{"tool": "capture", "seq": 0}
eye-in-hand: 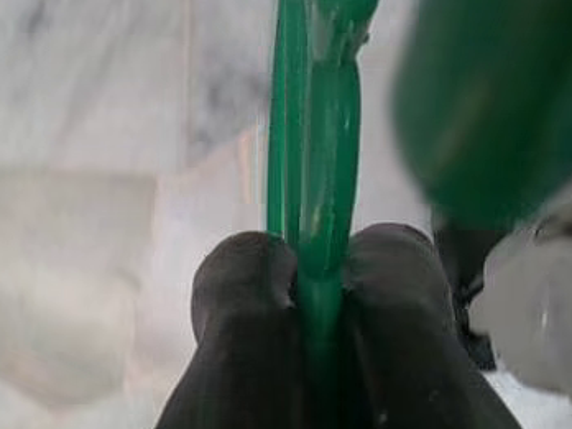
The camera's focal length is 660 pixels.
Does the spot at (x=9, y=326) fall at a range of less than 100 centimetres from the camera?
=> yep
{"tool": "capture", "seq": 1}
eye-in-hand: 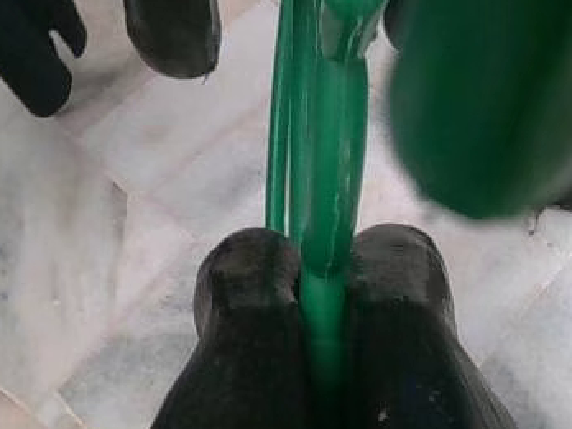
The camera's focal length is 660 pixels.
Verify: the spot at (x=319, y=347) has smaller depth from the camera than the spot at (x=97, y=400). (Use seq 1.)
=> yep
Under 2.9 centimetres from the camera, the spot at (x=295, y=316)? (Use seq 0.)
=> nope
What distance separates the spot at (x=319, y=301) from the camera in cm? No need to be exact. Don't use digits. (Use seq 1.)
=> eight centimetres
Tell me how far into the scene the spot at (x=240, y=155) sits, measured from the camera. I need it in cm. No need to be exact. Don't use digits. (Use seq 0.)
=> sixty-four centimetres
